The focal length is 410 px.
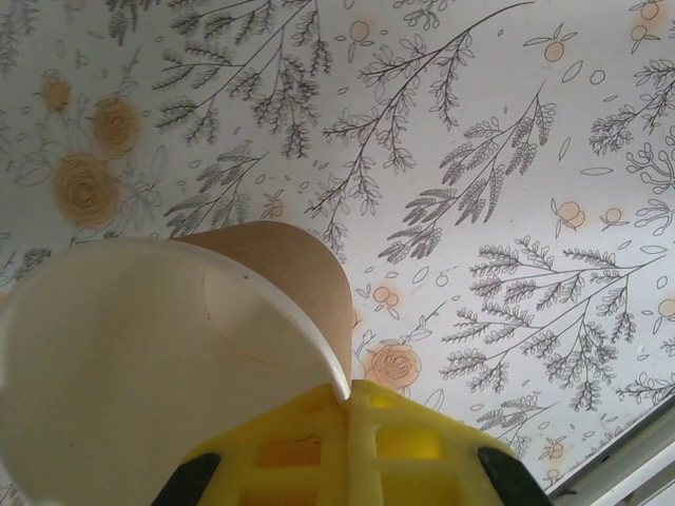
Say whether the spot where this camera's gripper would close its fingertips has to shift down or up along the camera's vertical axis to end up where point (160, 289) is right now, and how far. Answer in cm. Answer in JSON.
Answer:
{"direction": "up", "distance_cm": 2.2}

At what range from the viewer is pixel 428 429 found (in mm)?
70

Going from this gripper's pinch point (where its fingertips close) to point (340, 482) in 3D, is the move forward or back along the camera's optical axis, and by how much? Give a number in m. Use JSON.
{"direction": "back", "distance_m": 0.037}

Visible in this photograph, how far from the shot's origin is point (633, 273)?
20.0 centimetres

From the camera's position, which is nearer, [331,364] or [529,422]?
[331,364]

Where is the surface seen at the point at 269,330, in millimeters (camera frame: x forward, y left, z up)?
(173, 30, -32)

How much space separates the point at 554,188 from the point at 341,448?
179 millimetres

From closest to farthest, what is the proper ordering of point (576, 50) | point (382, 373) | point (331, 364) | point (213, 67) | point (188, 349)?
point (331, 364)
point (188, 349)
point (576, 50)
point (213, 67)
point (382, 373)

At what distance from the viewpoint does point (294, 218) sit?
0.718 ft

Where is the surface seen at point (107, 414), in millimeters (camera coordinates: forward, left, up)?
(116, 67, -46)

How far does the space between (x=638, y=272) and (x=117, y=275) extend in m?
0.225

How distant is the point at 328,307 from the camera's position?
0.348ft

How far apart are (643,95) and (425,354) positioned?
161mm

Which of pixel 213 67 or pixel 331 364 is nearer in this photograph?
pixel 331 364

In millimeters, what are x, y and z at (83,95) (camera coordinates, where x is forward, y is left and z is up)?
(220, 139, 86)

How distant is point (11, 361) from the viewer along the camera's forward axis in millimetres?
92

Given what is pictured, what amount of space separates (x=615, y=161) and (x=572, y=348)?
0.312ft

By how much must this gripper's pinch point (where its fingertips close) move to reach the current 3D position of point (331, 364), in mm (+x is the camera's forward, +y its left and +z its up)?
(-16, 4, 13)

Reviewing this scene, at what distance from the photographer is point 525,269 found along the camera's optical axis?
207mm

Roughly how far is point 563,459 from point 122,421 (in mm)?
225

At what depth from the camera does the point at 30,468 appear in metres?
0.098

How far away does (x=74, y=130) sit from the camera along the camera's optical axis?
8.86 inches

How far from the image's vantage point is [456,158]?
0.201m

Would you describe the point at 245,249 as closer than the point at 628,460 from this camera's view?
Yes

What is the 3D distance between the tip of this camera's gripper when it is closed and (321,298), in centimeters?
2.6

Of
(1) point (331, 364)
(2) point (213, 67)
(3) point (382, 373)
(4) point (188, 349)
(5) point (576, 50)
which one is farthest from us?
(3) point (382, 373)
